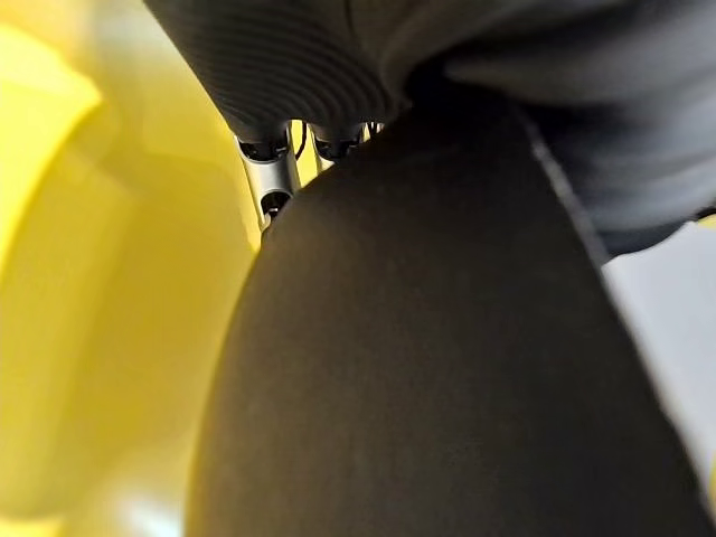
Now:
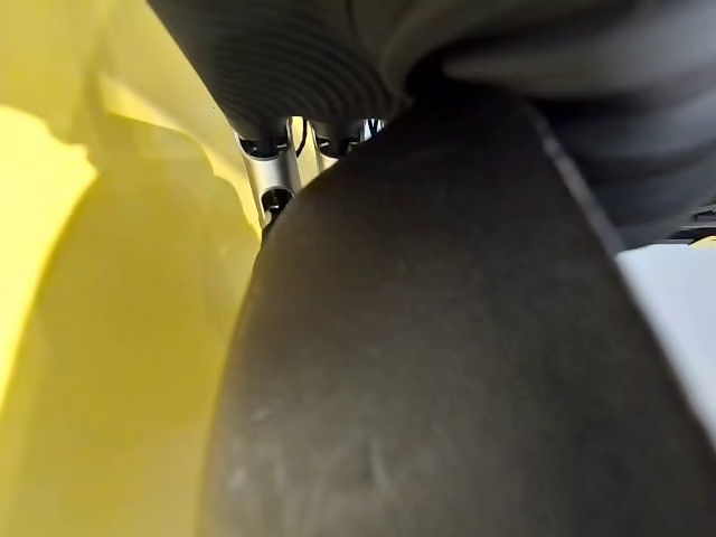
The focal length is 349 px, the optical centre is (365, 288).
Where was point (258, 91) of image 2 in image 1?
on the gripper
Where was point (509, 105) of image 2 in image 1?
on the gripper
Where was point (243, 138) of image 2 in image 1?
on the gripper
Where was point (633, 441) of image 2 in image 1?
on the gripper
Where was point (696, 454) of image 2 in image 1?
on the gripper
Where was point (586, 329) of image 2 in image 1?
on the gripper
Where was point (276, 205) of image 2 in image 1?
on the gripper
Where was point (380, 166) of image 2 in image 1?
on the gripper
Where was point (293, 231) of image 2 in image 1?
on the gripper
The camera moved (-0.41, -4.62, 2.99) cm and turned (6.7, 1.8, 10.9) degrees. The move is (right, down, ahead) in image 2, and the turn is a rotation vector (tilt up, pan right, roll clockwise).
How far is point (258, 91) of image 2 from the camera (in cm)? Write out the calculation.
Same point in image 1: it moves with the camera, so can't triangulate
Estimated depth: about 7.9 cm
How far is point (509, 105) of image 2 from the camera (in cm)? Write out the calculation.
Same point in image 1: it moves with the camera, so can't triangulate
Estimated depth: about 5.9 cm
